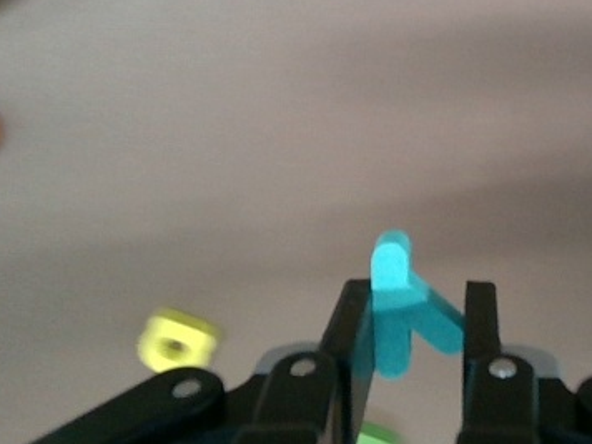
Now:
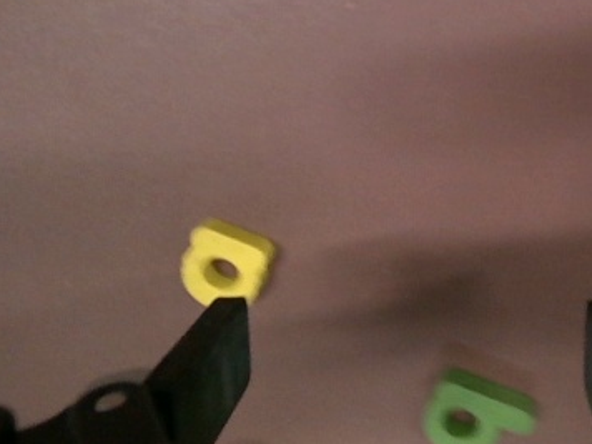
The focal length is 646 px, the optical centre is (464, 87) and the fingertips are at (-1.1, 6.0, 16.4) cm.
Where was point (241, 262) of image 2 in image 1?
[189, 341]
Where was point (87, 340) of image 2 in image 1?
[59, 398]
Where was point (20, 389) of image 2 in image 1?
[7, 439]
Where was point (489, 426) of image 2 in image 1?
out of view
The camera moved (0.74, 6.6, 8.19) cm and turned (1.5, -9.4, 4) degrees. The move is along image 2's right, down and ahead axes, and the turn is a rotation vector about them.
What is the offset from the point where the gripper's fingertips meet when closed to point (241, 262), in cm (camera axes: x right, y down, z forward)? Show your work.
Match in image 1: (189, 341)
Lens distortion: small
Corrected for the turn = (189, 341) rotated by (-1.5, 9.4, -4) degrees = (323, 361)
Disparity in y = 361 − 262 = 99 px
Pixels from centre = 361 − 87 = 274 px
Depth = (focal length × move down − pixels from centre × move ahead) ÷ disparity = (646 × 6.6 − 274 × 8.19) ÷ 99 = (4263.6 − 2244.06) ÷ 99 = 2019.54 ÷ 99 = 20.4 cm
Right of the camera = (x − centre x) × depth ÷ focal length = (241 − 464) × 20.4 ÷ 646 = -7.0 cm
Down from the camera = (y − centre y) × depth ÷ focal length = (262 − 87) × 20.4 ÷ 646 = 5.5 cm
Offset = (right, down, depth) − fingertips = (-7.0, 5.5, 20.4) − (-1.1, 6.0, 16.4) = (-5.9, -0.5, 4.0) cm
Between the fingers? no
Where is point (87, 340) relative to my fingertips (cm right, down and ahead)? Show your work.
Match in image 1: (59, 398)
Lens distortion: small
Corrected for the turn = (59, 398) rotated by (-1.5, 9.4, -4) degrees = (211, 415)
Disparity in x = 211 − 87 = 124 px
Pixels from centre = 211 − 464 = -253 px
Depth = (focal length × move right − pixels from centre × move ahead) ÷ disparity = (646 × 0.74 − (-253) × 8.19) ÷ 124 = (478.04 − (-2072.07)) ÷ 124 = 2550.11 ÷ 124 = 20.6 cm
Right of the camera ≈ -12.2 cm
Down from the camera ≈ 8.2 cm
Offset = (right, down, depth) − fingertips = (-12.2, 8.2, 20.6) − (-1.1, 6.0, 16.4) = (-11.1, 2.2, 4.2) cm
Between the fingers? no
